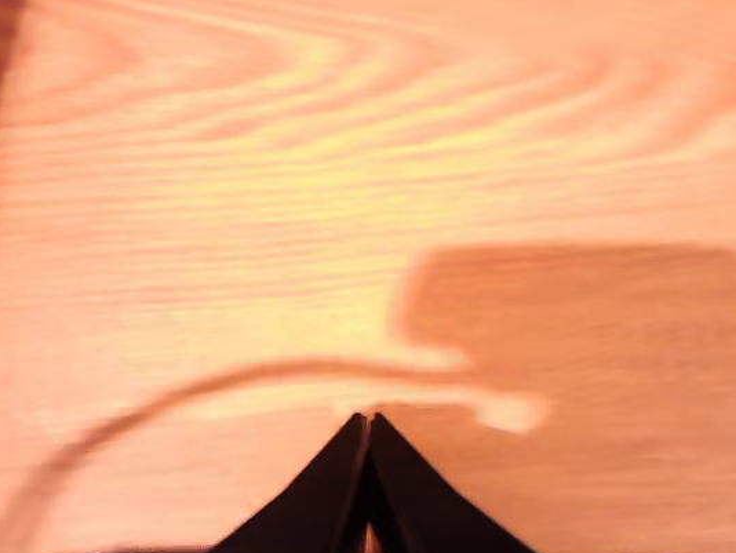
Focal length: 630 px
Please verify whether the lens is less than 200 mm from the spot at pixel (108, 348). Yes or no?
Yes

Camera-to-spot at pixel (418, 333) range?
160 mm

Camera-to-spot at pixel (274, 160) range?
175 mm

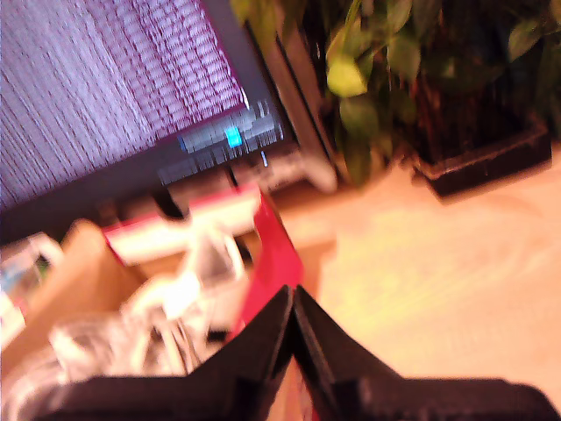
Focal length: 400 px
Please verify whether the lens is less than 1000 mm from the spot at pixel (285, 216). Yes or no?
Yes

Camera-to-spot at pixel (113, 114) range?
474 mm

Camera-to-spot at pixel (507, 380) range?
249 mm

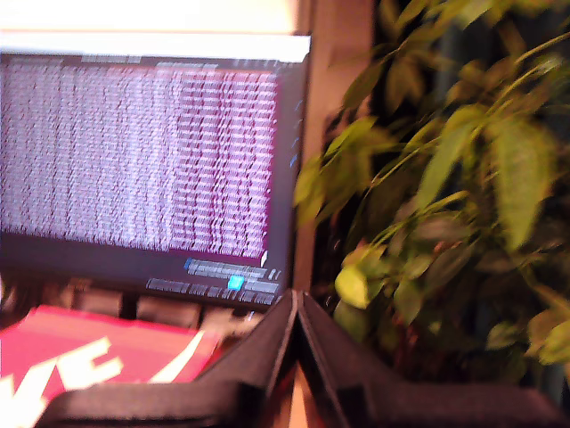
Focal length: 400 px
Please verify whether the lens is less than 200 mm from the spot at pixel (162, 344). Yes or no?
No

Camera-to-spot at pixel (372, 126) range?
495 mm

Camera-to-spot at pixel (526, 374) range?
429 mm

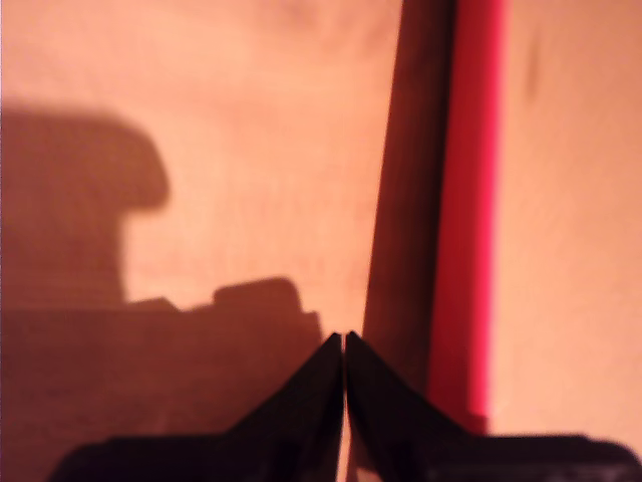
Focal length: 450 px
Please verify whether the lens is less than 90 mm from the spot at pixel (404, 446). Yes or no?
Yes

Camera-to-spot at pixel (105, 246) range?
131 mm

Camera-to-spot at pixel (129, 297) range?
133 mm

